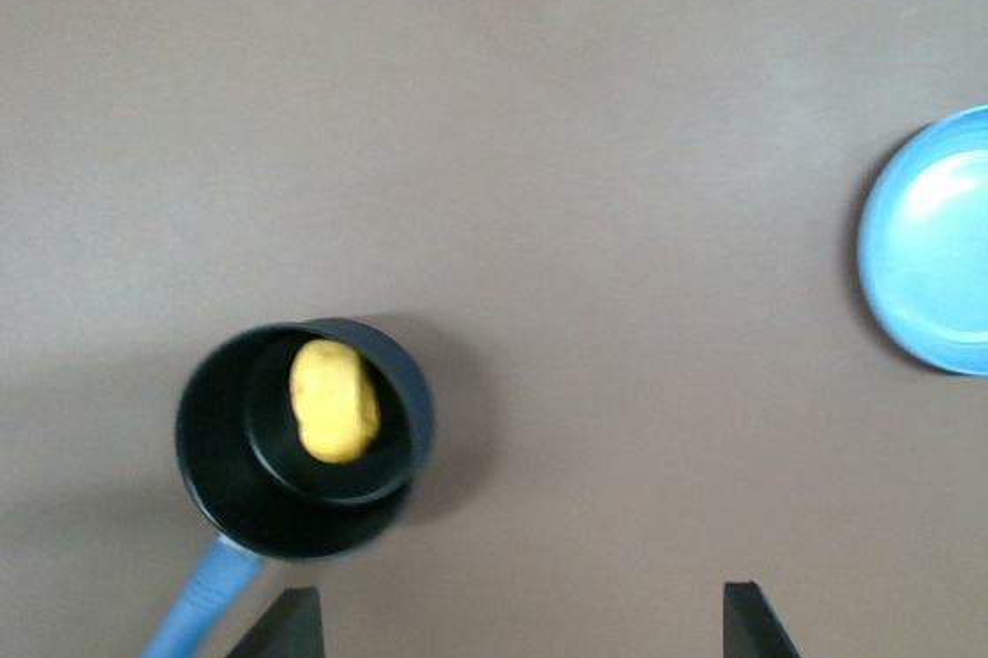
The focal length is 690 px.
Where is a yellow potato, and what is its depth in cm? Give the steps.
Pixel: (336, 404)
Edge pixels: (292, 410), (373, 391)
Span in the image = √((373 − 292)² + (410 − 391)²) = 83 px
True span ≈ 5.9 cm
Depth = focal length × true span ÷ span in the image = 690 × 5.9 ÷ 83 = 49.0 cm
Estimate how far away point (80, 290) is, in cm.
53.4
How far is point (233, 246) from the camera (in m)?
0.526
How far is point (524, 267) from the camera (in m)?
0.526
